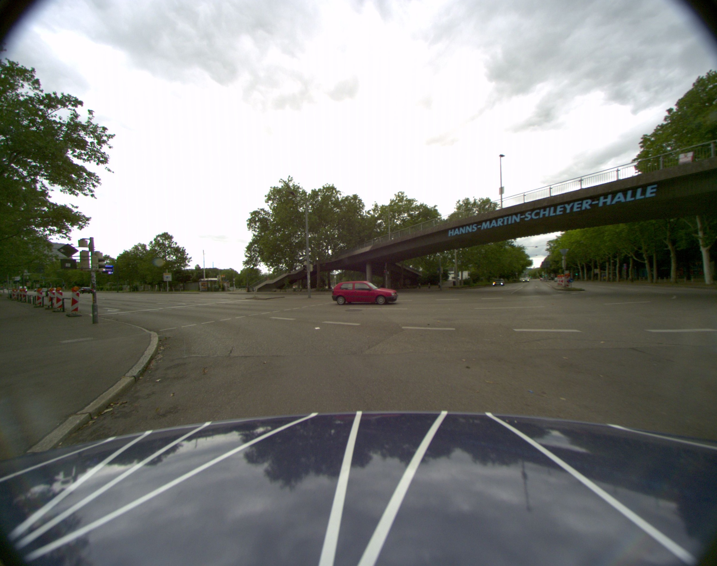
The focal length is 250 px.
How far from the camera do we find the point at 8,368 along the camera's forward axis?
495cm

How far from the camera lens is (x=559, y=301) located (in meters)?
13.0

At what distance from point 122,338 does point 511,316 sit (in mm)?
12988

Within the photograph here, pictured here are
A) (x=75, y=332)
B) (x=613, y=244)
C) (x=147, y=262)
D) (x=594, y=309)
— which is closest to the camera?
(x=75, y=332)

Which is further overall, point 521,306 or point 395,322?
point 521,306

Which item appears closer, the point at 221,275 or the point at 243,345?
the point at 243,345

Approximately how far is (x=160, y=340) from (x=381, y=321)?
6.91 m

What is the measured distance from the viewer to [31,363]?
5.19 m

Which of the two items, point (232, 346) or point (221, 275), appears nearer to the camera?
point (232, 346)

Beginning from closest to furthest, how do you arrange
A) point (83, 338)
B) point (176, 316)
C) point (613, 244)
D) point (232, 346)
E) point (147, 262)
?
point (232, 346), point (83, 338), point (176, 316), point (613, 244), point (147, 262)

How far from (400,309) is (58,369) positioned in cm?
1043

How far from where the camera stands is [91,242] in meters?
10.4

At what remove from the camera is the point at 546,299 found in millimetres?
14188

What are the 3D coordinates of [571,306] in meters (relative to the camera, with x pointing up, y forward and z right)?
(-0.91, 11.33, 9.50)

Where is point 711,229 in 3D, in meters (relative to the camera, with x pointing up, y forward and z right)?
(6.42, 28.65, 39.96)

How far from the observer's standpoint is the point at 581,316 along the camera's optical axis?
8.50 metres

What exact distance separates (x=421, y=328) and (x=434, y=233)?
63.0ft

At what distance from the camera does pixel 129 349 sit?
6.19 m

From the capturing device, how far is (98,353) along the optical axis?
585 centimetres

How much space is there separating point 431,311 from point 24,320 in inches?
778

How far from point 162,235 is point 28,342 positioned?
2611 inches

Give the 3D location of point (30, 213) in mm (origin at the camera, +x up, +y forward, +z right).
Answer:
(6844, 23925, -31293)

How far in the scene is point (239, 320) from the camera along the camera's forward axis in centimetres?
1103
